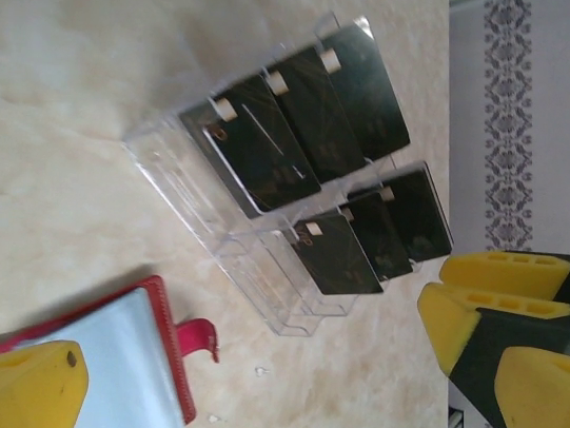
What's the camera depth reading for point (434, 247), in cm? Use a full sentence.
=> By my estimate, point (434, 247) is 31.4 centimetres from the camera.
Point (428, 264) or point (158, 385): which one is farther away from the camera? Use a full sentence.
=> In terms of distance to the camera, between point (428, 264) and point (158, 385) the larger belongs to point (428, 264).
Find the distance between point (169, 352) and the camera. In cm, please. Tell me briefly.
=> The z-distance from the camera to point (169, 352) is 25.3 centimetres.
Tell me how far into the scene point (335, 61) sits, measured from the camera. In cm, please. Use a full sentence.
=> From the viewpoint of this photo, point (335, 61) is 23.8 centimetres away.
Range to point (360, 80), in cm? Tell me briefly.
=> Point (360, 80) is at a depth of 24.7 centimetres.
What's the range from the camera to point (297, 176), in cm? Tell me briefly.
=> Point (297, 176) appears at a camera distance of 25.9 centimetres.
